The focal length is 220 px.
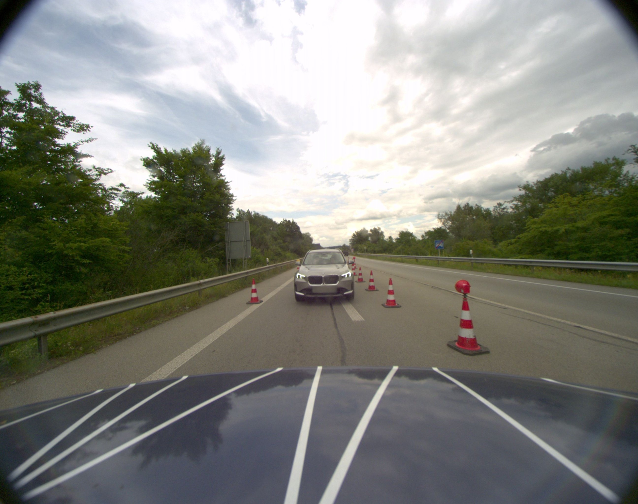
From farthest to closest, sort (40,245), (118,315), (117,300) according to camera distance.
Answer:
(117,300)
(40,245)
(118,315)

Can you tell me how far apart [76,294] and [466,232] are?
52.2m

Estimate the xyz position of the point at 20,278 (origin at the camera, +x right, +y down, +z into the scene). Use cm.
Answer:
(-634, 50, 474)

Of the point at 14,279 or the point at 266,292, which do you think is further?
the point at 266,292

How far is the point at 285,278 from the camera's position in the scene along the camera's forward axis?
47.3ft

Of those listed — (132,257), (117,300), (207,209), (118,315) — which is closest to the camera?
(118,315)

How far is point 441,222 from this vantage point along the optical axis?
4715 centimetres

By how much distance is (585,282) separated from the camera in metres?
8.58

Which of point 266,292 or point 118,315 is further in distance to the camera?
point 266,292

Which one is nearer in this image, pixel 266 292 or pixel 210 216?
pixel 266 292

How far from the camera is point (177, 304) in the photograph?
6.41 m

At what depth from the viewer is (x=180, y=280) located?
10.0 meters

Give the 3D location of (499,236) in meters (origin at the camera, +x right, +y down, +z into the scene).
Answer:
(43.07, -4.38, 53.89)

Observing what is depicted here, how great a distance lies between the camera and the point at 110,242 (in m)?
6.53

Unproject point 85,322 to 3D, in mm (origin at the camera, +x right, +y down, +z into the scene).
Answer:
(-4117, 1182, 3925)

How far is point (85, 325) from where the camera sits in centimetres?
390

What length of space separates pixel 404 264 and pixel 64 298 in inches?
880

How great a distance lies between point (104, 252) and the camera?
6.32 meters

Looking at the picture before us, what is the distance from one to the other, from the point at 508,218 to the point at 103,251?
7060 cm

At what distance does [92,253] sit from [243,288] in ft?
17.4

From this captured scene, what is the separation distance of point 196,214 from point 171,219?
4.83 feet

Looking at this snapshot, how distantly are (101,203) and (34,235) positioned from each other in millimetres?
2787

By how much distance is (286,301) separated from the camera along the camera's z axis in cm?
763
